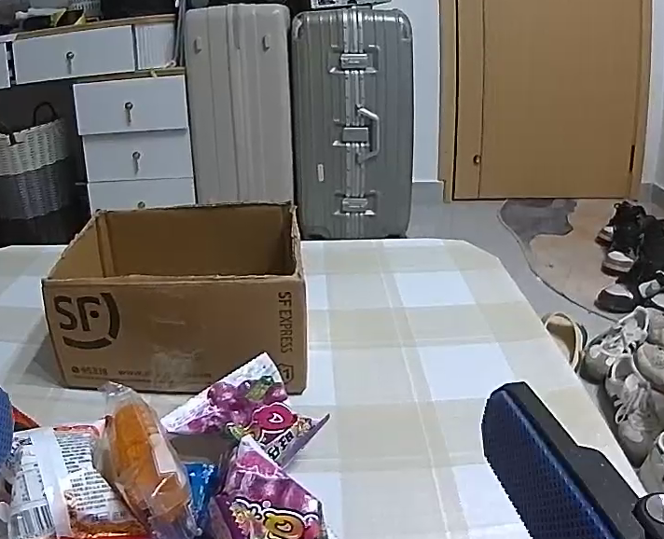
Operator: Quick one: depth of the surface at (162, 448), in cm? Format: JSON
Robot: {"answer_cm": 32.1}
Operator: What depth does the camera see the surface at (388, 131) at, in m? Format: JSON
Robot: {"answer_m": 2.076}
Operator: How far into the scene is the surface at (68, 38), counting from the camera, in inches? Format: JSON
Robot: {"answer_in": 68.7}
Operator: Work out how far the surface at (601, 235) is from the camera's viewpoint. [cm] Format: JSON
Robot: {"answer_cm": 233.3}
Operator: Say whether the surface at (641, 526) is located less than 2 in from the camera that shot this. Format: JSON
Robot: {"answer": false}
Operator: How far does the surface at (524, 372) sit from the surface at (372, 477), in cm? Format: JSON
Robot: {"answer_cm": 20.0}
